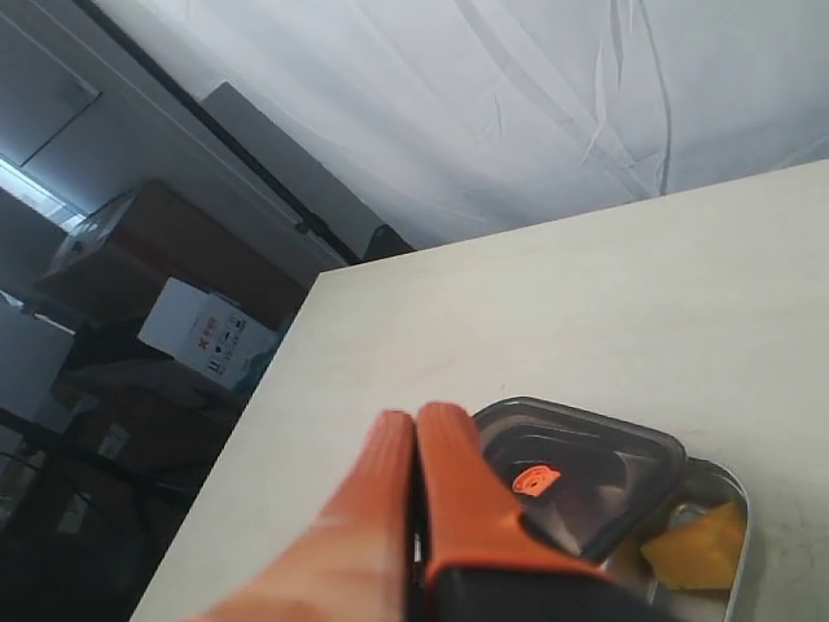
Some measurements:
**If you measured from the camera, would the slanting black bar or the white box at (207, 334) be closer?**
The slanting black bar is closest.

**Okay, the brown cardboard box at (169, 240) versus the grey panel: which one's closer to the camera?**
the grey panel

**Next, the distance between the grey panel at (279, 149) and the brown cardboard box at (169, 240). (Unit: metres)**
Just about 0.97 m.

**What would a ruler say the white box at (207, 334) is, lengthwise in metres?**
My estimate is 0.31 m.

